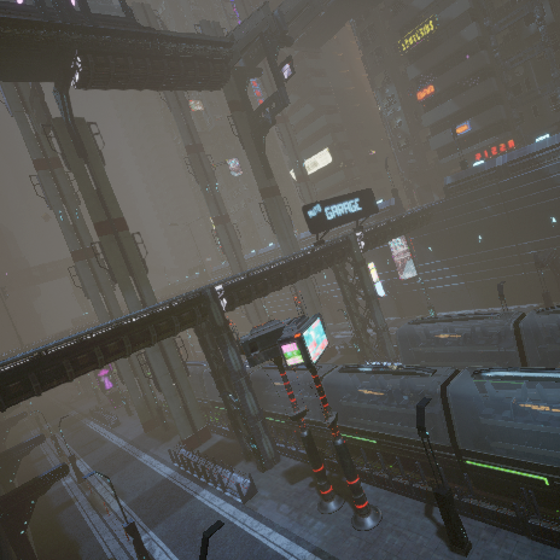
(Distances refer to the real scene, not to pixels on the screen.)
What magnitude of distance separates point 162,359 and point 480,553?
2475cm

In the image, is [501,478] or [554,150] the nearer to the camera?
[501,478]

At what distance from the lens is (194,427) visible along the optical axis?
1262 inches

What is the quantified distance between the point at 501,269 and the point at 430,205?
946 cm

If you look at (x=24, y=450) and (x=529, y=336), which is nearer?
(x=529, y=336)

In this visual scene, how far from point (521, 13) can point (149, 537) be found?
5544 centimetres

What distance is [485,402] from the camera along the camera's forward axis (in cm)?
1640

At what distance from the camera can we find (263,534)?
19120 millimetres

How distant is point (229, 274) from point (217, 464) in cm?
4955

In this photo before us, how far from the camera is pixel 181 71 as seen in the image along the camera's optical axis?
30651mm

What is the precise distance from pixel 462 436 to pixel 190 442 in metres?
22.5

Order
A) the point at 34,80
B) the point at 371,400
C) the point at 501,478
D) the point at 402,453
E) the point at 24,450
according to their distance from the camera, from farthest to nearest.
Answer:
1. the point at 24,450
2. the point at 34,80
3. the point at 371,400
4. the point at 402,453
5. the point at 501,478

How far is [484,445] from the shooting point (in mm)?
16532

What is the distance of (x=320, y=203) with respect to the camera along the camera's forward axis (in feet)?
86.9

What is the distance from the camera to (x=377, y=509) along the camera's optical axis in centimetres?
1732

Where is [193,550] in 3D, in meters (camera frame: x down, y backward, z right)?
(13.55, -20.09, -4.17)

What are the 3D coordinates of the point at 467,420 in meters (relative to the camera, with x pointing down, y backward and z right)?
(6.25, -16.42, 8.39)

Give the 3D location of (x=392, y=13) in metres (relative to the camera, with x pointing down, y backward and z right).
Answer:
(-34.32, -48.00, 14.71)

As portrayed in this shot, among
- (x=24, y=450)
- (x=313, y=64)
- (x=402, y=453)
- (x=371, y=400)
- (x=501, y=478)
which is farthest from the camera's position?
(x=313, y=64)

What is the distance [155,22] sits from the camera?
155ft

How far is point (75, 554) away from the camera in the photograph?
24.2 m

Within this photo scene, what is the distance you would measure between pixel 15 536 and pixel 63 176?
97.3 ft

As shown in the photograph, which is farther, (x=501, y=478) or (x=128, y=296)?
(x=128, y=296)
